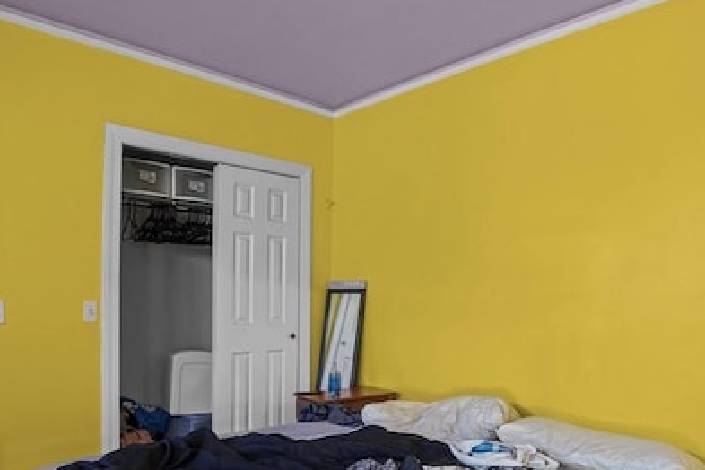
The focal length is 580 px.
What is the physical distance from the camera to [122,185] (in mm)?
3870

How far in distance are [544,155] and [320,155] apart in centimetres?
186

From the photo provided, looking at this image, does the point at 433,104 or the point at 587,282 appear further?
the point at 433,104

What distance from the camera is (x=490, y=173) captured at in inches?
130

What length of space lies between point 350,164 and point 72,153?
1.82 metres

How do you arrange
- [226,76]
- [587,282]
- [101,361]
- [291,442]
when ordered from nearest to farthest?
[291,442], [587,282], [101,361], [226,76]

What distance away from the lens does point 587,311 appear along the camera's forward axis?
2768mm

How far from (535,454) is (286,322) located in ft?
7.43

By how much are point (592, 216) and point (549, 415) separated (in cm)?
104

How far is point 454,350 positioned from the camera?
342 cm

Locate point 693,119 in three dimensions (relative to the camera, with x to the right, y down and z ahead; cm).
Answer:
(150, -51, 248)

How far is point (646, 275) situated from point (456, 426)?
1.15 m

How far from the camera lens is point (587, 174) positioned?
9.33 feet

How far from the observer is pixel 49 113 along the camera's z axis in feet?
10.6

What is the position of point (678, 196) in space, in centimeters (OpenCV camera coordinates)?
(146, -17, 250)

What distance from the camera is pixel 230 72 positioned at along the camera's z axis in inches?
151

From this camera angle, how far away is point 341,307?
4197 mm

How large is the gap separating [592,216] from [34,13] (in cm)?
298

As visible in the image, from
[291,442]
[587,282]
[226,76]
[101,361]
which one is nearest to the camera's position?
[291,442]

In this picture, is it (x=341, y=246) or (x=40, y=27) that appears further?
(x=341, y=246)

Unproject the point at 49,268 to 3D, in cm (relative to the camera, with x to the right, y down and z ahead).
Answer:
(-158, 19, 316)

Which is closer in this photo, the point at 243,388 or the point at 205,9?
the point at 205,9

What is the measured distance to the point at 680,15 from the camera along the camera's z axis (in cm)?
257
